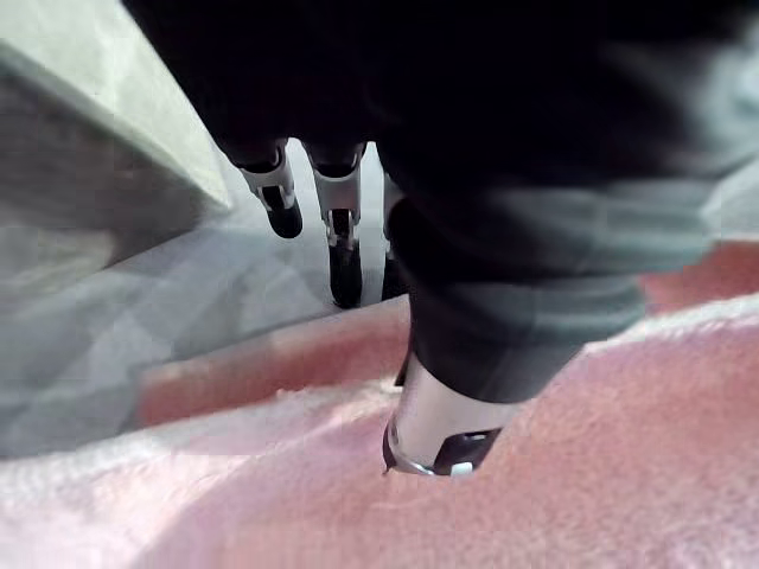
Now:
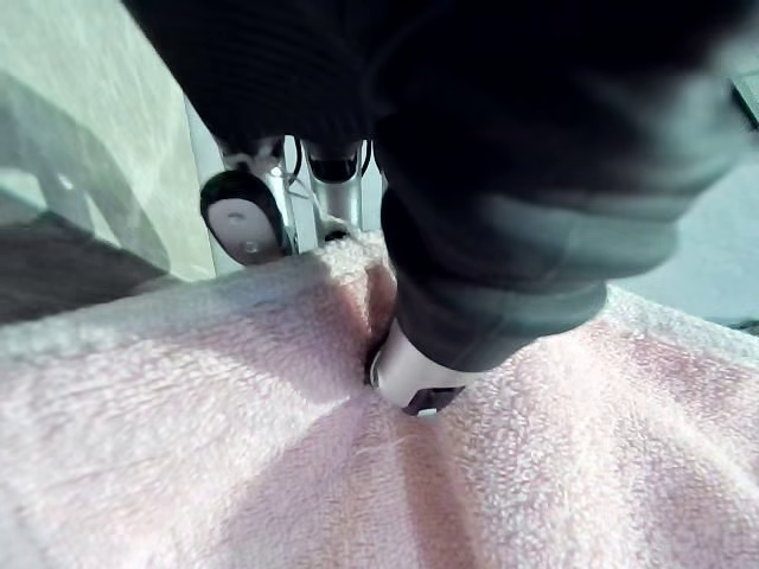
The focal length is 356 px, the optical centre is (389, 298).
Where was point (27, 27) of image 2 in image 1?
out of view
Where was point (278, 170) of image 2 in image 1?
moved
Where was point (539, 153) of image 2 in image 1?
on the gripper
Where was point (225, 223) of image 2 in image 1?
moved
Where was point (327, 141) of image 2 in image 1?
on the gripper
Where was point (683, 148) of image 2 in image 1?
on the gripper
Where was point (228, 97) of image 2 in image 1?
on the gripper
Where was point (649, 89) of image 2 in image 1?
on the gripper
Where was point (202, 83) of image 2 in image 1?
on the gripper
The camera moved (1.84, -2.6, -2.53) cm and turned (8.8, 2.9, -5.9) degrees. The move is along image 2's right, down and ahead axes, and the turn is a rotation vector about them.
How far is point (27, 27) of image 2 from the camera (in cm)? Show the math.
In image 1: out of view, so can't triangulate
Depth ~ 9.0 cm
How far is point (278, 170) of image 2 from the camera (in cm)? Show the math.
In image 1: it moved, so can't triangulate
Depth ~ 9.6 cm
